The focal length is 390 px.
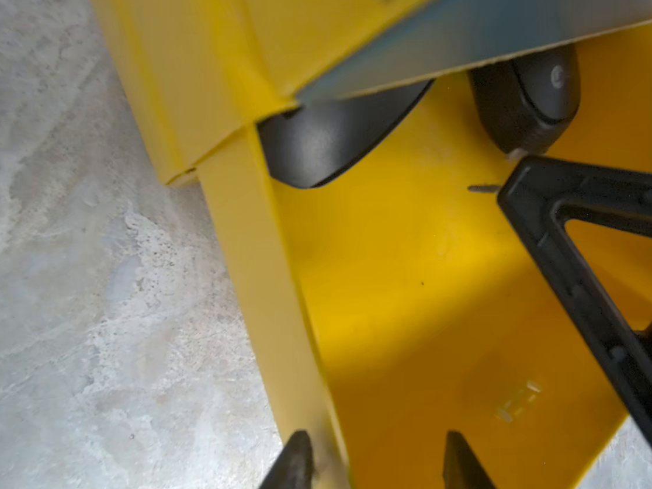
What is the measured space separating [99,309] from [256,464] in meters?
0.11

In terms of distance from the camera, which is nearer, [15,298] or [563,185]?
[563,185]

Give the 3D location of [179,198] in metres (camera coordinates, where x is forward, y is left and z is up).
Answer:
(0.197, 0.068, 0.021)

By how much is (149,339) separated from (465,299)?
159mm

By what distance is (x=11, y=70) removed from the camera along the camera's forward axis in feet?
0.55

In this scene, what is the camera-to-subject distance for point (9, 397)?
176 millimetres

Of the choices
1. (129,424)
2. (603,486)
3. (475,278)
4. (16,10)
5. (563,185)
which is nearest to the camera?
(563,185)

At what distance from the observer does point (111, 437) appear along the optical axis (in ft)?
0.63

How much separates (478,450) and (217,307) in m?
0.14

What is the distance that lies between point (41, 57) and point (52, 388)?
0.416 feet

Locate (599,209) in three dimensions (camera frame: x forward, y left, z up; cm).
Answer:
(9.0, -6.9, 0.8)

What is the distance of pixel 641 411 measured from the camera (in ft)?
0.26

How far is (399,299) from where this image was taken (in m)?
0.20

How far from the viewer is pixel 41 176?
6.89 inches

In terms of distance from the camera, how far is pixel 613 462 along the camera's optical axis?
1.318 feet

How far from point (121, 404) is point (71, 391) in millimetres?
20

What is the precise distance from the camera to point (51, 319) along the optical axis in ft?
0.59

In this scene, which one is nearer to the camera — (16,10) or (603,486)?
(16,10)

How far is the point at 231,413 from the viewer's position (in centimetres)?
21.4

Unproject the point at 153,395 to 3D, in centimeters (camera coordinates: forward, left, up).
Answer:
(19.8, 7.8, -6.5)

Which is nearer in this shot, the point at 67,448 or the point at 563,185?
the point at 563,185

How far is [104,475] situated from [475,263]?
20.1 cm

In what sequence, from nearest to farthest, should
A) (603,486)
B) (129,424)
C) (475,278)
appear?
(129,424) → (475,278) → (603,486)
